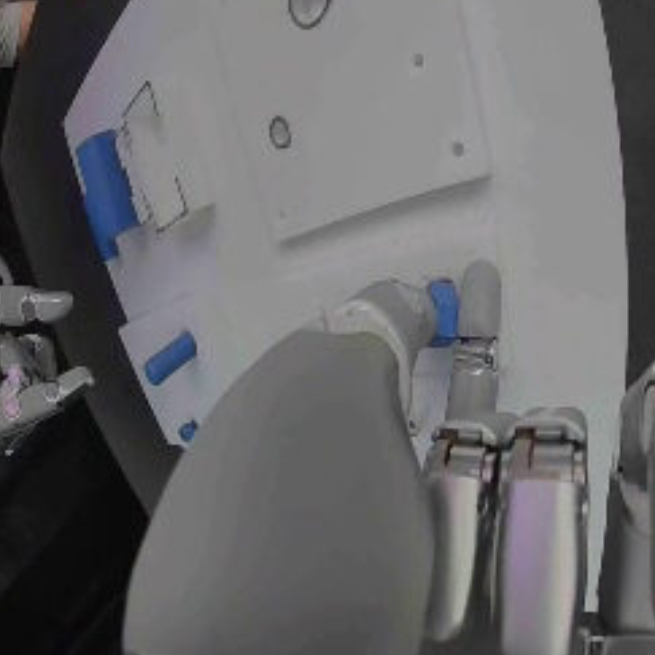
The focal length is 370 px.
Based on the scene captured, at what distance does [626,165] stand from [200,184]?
0.678 ft

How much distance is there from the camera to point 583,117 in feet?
0.321

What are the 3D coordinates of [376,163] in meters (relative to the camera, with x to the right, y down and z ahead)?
(0.018, -0.053, 0.142)

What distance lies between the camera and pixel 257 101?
162 millimetres

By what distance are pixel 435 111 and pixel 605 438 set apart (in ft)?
0.444

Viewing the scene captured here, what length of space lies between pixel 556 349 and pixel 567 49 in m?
0.094

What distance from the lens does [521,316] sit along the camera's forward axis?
0.136m

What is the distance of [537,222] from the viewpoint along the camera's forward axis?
0.120 m

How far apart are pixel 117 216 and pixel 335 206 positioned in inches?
6.61

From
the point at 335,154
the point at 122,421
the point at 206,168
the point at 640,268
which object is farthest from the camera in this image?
the point at 122,421

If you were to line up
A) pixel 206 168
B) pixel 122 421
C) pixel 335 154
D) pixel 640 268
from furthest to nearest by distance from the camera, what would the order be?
pixel 122 421 → pixel 206 168 → pixel 335 154 → pixel 640 268

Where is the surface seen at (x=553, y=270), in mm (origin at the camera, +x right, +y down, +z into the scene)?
(86, -20, 122)

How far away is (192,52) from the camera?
0.181 m

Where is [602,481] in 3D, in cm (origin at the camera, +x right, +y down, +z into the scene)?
(13.3, 5.8, 13.6)

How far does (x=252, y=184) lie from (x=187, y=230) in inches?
2.66

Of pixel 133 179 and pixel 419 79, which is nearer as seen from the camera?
pixel 419 79

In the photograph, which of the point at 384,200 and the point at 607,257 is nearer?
the point at 607,257

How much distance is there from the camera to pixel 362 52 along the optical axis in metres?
0.128

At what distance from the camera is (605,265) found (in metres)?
0.110

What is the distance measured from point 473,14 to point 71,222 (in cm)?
40.1

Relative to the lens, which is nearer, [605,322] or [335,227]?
[605,322]

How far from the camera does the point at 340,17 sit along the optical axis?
0.127 m

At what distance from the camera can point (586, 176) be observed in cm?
10.4
